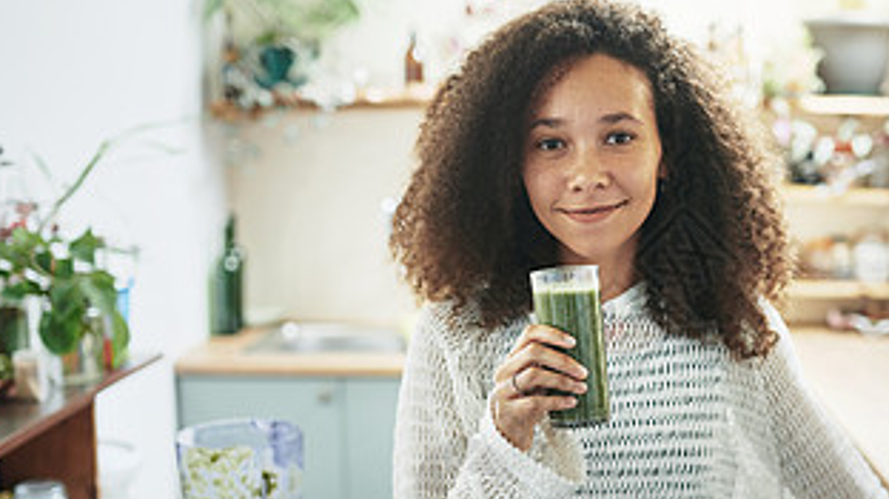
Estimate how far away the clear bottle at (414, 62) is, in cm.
391.0
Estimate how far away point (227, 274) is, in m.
3.936
